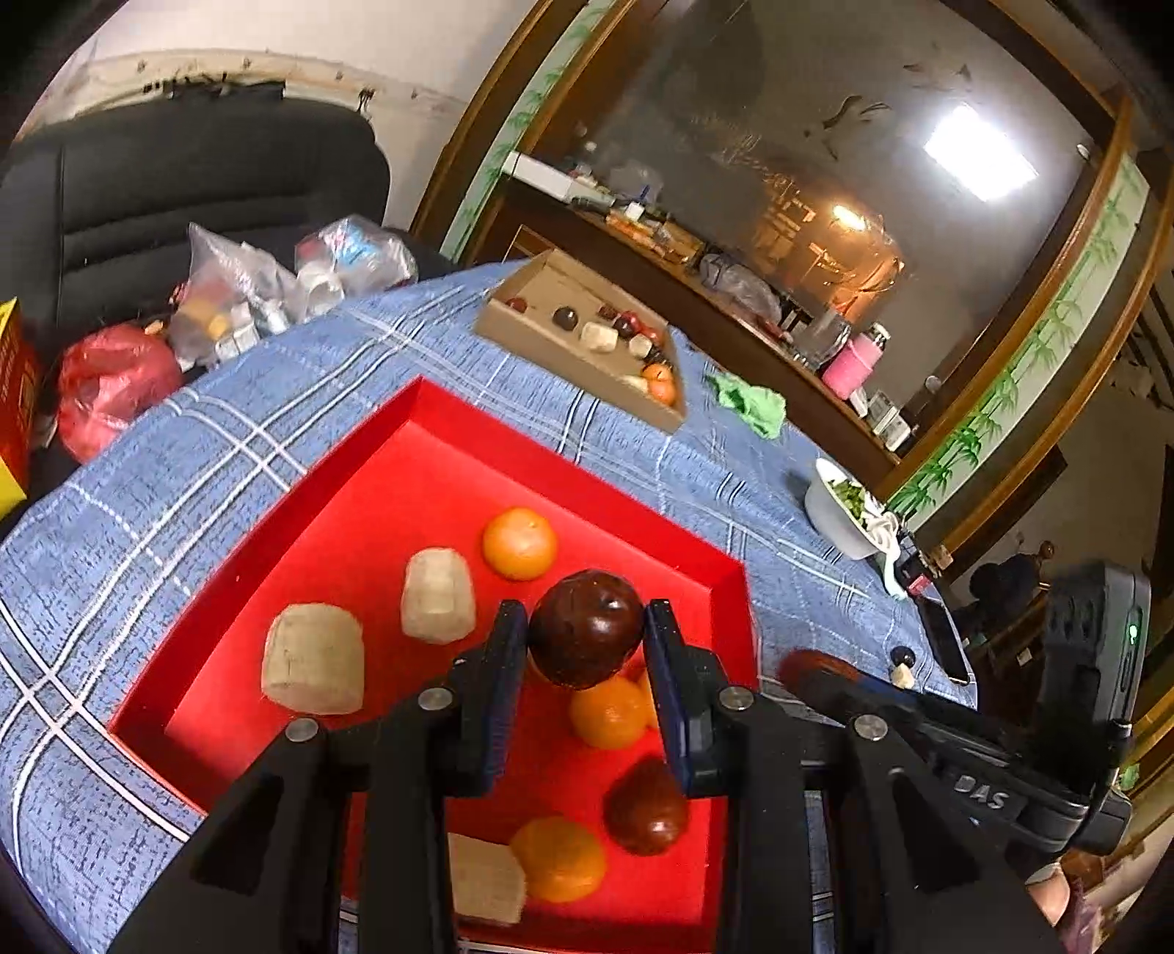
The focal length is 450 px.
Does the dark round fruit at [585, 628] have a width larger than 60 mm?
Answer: no
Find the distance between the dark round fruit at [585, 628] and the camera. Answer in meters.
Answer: 0.103
